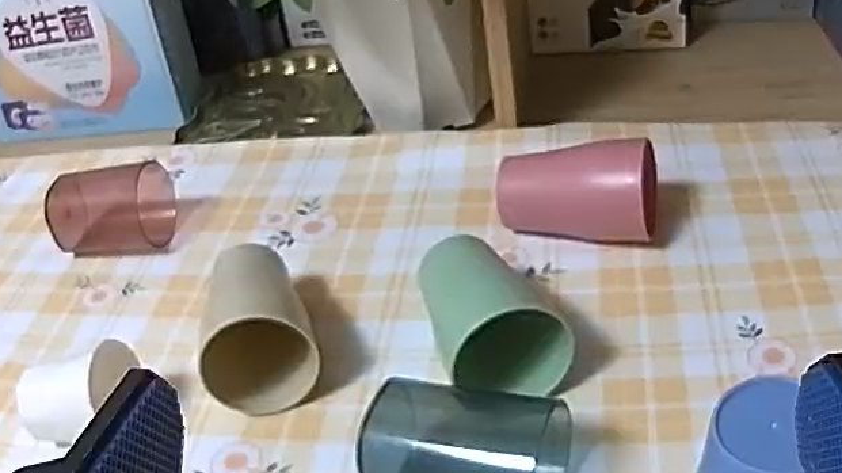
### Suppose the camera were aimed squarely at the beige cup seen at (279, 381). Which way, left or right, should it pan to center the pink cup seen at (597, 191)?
Right

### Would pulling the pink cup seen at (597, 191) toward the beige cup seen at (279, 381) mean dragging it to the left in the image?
Yes

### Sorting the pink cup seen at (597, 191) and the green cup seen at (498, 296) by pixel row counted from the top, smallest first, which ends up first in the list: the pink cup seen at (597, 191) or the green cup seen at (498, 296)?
The pink cup

